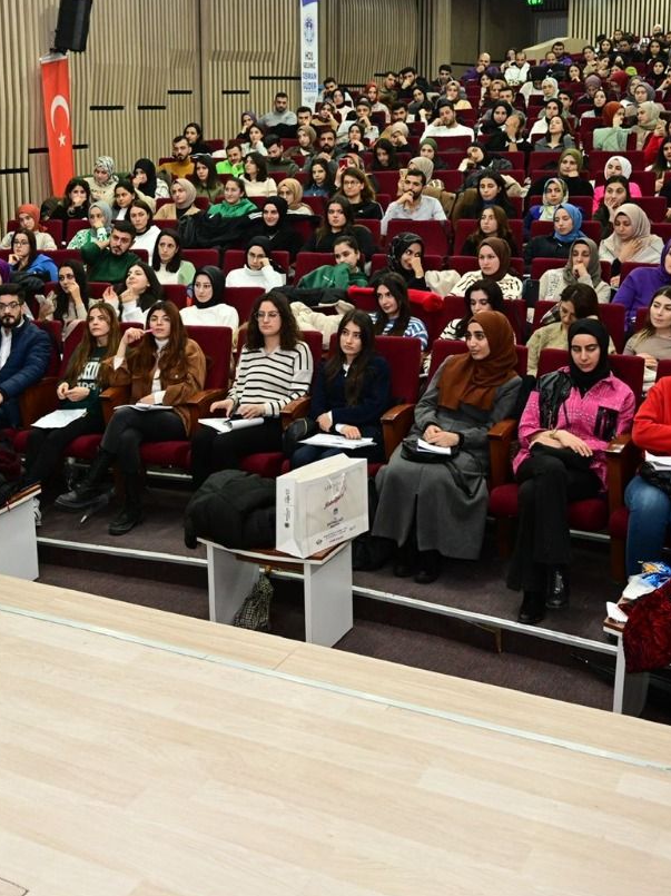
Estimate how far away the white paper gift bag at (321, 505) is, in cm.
361.5
